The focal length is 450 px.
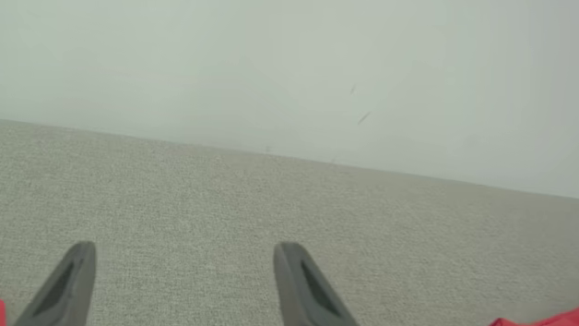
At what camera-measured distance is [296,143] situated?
0.651 meters

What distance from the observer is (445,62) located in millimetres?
648

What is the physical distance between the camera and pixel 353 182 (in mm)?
456

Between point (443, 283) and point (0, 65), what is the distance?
1.662 feet

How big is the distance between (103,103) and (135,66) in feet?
0.210

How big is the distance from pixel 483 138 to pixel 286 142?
0.288 m

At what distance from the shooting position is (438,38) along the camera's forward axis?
62.9 cm

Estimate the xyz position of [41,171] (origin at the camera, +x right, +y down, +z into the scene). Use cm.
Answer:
(-18.4, 0.4, 31.0)

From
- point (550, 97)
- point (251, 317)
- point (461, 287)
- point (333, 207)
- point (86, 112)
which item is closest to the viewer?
point (251, 317)

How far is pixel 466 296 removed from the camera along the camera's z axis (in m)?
0.336

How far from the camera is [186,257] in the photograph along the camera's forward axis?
0.902 feet

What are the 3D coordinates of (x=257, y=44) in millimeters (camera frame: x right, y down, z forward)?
(-40, -141, 564)

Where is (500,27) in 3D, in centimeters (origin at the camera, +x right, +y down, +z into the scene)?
(25.2, -16.5, 64.5)

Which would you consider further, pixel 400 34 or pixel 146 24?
pixel 400 34

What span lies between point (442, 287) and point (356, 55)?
0.350 meters

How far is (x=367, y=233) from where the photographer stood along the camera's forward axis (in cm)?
36.9

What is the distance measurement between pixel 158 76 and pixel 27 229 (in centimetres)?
33.0

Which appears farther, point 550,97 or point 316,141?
point 550,97

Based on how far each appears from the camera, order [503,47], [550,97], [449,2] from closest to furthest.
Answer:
1. [449,2]
2. [503,47]
3. [550,97]

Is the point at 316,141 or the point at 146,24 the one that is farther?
the point at 316,141

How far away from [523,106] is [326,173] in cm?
38.9

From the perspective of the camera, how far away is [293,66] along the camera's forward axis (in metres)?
0.592

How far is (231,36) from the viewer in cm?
55.0
